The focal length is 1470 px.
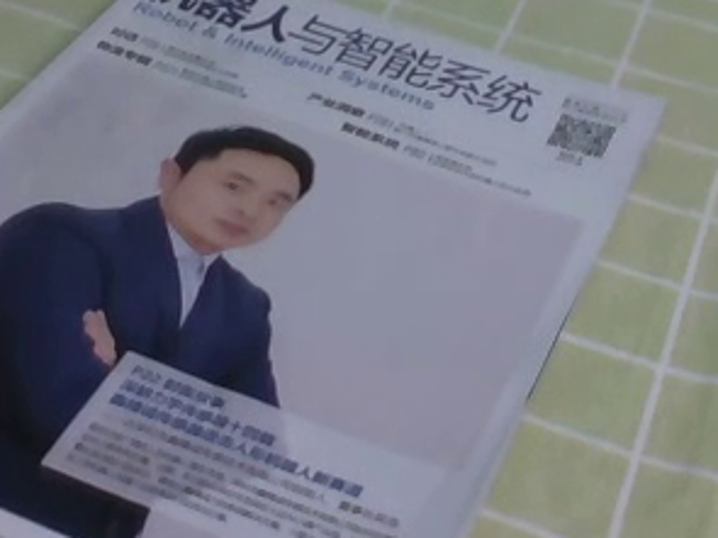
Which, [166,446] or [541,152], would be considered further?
[541,152]

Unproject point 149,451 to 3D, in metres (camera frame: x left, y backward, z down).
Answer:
(0.059, -0.413, 0.051)

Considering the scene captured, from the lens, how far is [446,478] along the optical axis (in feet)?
1.376

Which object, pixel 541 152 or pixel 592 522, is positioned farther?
pixel 541 152

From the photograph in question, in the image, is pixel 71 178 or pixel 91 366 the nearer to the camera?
pixel 91 366

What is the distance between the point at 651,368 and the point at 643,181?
0.092 meters

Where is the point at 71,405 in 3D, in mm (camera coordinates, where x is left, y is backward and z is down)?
(83, -421, 39)

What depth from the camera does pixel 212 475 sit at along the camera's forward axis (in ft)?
1.342

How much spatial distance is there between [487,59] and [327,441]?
0.205 meters

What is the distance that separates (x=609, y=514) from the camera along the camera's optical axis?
419 mm

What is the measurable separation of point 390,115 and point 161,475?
7.30 inches

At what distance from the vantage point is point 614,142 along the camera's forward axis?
0.543 m

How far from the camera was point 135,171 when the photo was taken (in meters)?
0.499

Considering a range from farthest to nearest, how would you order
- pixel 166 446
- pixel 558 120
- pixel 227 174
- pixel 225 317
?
pixel 558 120 → pixel 227 174 → pixel 225 317 → pixel 166 446

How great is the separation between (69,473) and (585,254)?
0.192m

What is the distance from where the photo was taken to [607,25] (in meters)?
0.597

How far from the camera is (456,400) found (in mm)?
442

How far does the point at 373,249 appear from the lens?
484 mm

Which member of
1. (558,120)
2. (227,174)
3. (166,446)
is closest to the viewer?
(166,446)

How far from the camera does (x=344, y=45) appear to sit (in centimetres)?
56.5

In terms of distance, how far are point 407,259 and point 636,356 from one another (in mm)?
79

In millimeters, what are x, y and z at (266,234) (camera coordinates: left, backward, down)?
(30, -484, -11)

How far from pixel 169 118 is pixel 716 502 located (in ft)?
0.750
